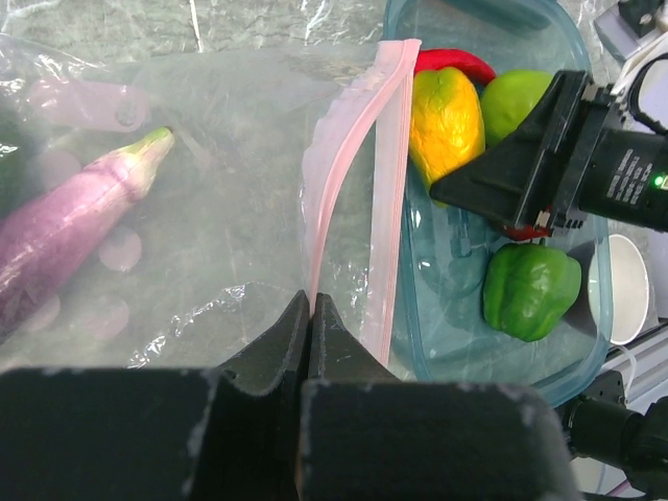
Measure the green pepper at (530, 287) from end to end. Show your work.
True size ~ 8.9 cm
Endpoints: (514, 336), (544, 246)
Size in the image = sqrt((544 - 514)**2 + (336 - 246)**2) = 95 px
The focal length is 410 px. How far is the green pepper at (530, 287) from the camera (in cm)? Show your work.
Depth = focal length * true size / size in the image = 410 * 8.9 / 95 = 38.4 cm
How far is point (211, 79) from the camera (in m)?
0.299
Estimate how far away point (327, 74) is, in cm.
34.5
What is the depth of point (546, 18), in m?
0.452
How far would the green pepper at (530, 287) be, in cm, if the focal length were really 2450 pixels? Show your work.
Depth = focal length * true size / size in the image = 2450 * 8.9 / 95 = 229.5 cm
